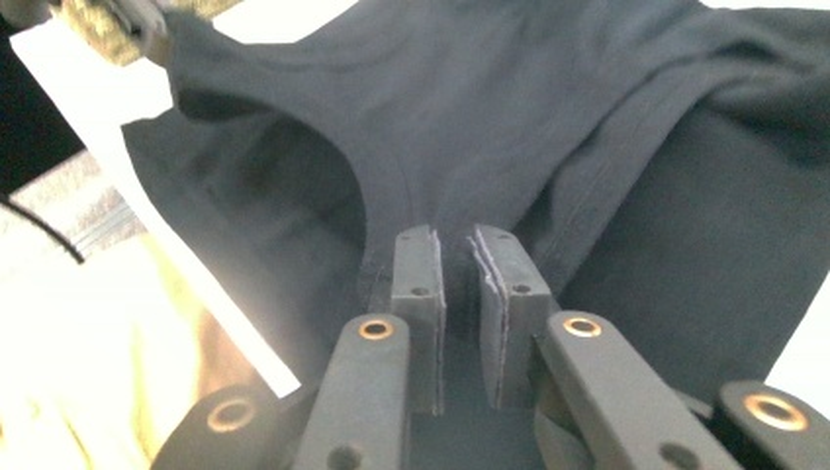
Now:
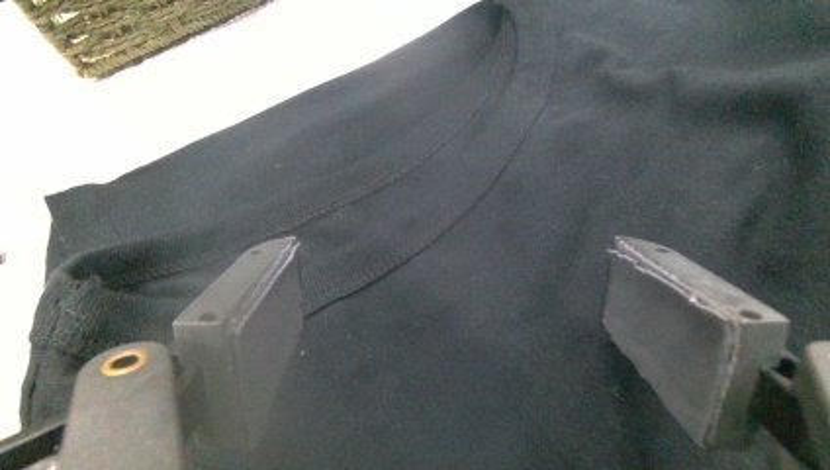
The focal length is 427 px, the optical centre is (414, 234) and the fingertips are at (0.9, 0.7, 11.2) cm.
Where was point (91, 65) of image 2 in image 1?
[117, 59]
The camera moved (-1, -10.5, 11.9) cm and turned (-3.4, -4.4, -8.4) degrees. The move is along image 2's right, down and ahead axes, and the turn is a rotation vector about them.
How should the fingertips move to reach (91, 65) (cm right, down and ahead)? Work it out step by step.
Same point in image 1: (117, 59)
Lens distortion: small
Corrected for the turn = (117, 59) rotated by (3.4, 4.4, 8.4) degrees = (185, -1)
Parallax in x = 185 - 91 = 94 px
Pixels from centre = 185 - 414 = -229 px
Depth = (focal length * move right - pixels from centre * move ahead) / parallax = (427 * (-1) - (-229) * 11.9) / 94 = (-427 - (-2725.1)) / 94 = 2298.1 / 94 = 24.4 cm
Right of the camera ~ -18.7 cm
Down from the camera ~ -9.8 cm
Offset = (right, down, depth) - fingertips = (-18.7, -9.8, 24.4) - (0.9, 0.7, 11.2) = (-19.6, -10.5, 13.2) cm
Between the fingers? no
